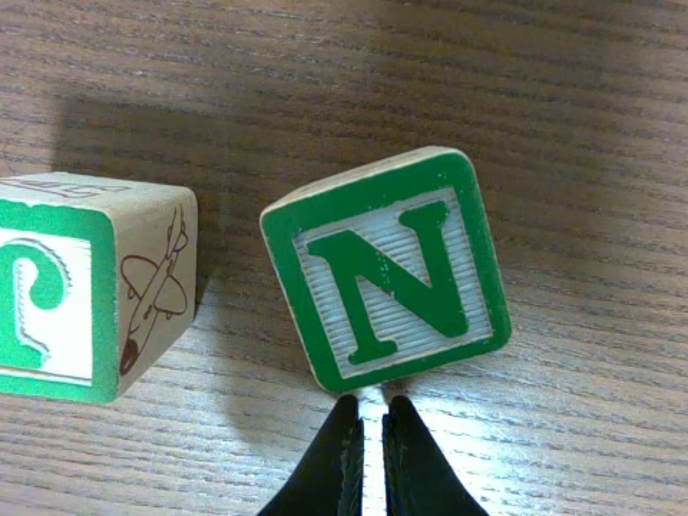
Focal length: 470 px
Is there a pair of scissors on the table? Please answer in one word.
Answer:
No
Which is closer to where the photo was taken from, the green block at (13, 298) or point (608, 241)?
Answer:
The green block at (13, 298)
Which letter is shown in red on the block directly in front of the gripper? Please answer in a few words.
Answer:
The letter N, but it is green.
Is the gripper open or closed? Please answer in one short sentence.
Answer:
The gripper is nearly closed, with a small gap between its fingertips.
